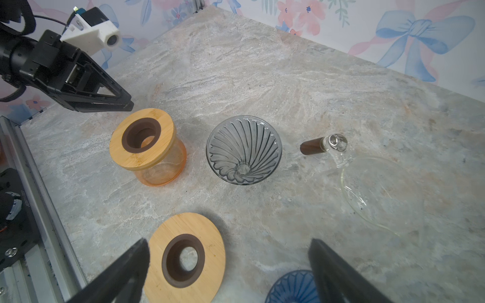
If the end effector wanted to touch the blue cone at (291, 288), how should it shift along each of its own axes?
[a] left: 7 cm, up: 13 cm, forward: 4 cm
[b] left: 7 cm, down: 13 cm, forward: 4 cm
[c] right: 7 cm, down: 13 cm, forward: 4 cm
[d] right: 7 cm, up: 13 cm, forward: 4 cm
c
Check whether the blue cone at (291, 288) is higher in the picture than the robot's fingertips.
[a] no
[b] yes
a
